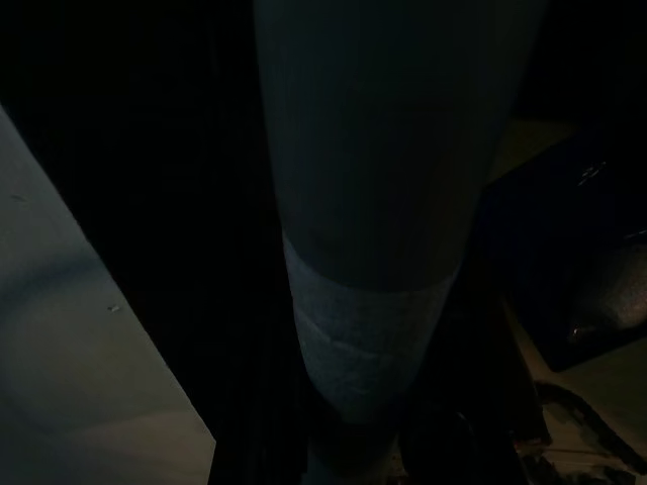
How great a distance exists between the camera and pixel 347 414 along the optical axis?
67 mm

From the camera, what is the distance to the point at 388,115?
4.4cm

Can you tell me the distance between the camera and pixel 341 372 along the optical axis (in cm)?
6.1

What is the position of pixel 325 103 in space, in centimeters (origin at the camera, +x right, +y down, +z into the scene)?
(0.0, -1.5, 4.5)

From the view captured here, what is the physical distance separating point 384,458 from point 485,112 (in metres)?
0.067

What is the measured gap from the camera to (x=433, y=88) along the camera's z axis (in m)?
0.042

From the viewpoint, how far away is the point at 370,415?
0.220ft

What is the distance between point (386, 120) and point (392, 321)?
25 millimetres

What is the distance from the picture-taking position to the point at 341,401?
0.065 meters

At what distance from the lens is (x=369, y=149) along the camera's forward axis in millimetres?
46

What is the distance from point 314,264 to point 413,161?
17 millimetres

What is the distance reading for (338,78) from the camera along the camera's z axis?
4.3 cm

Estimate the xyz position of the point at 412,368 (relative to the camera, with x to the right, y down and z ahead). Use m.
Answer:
(0.013, 0.019, 0.063)

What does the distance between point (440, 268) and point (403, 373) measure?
1.9 cm

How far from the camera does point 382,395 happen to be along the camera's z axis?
6.4 cm

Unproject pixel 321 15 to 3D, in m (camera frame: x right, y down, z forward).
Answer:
(-0.001, -0.022, 0.041)
